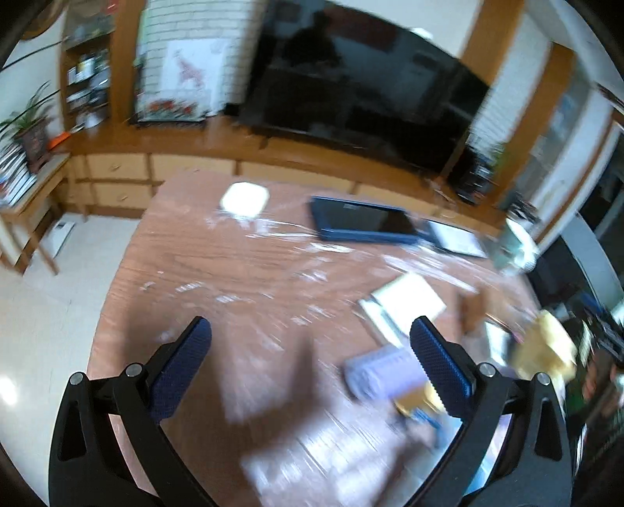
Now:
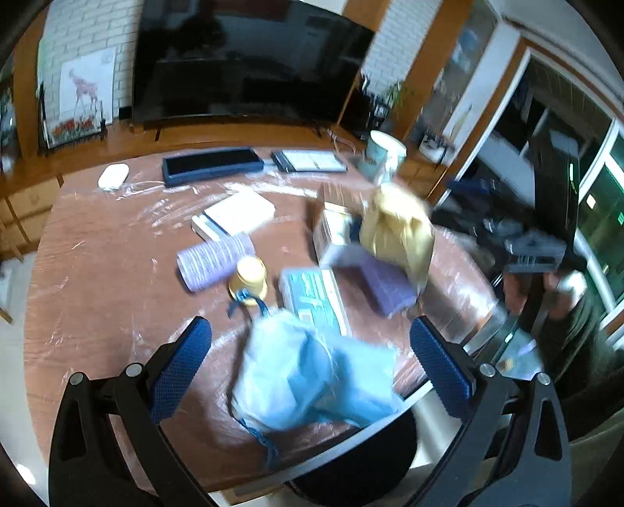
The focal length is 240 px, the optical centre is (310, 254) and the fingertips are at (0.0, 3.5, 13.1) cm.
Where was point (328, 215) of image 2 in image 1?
[489, 328]
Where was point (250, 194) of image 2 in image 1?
[420, 281]
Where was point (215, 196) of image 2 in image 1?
[376, 270]
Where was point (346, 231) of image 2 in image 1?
[504, 349]
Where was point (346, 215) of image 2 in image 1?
[502, 330]
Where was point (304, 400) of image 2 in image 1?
out of view
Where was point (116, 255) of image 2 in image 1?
[252, 324]
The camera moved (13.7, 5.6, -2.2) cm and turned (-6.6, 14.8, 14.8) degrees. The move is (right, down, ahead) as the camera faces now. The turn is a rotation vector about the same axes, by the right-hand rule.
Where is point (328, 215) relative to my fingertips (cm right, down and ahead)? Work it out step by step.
Match in image 1: (489, 328)
Lens distortion: too large to triangulate
Estimated depth ≈ 28.4 cm
Right of the camera = (x - centre x) × depth / focal length = (328 - 310) × 28.4 / 240 = 2.1 cm
Down from the camera = (y - centre y) × depth / focal length = (215 - 254) × 28.4 / 240 = -4.6 cm
Offset = (right, down, depth) - fingertips = (2.1, -4.6, 28.4) - (0.0, 3.5, 13.1) = (2.1, -8.1, 15.3) cm
Between the fingers? no
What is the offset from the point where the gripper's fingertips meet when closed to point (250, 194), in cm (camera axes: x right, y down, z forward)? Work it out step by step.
Match in image 1: (420, 281)
Lens distortion: too large to triangulate
Estimated depth ≈ 31.3 cm
Right of the camera ≈ -8.1 cm
Down from the camera ≈ -8.3 cm
Offset = (right, down, depth) - fingertips = (-8.1, -8.3, 31.3) - (0.0, 3.5, 13.1) = (-8.1, -11.8, 18.2) cm
Between the fingers? no
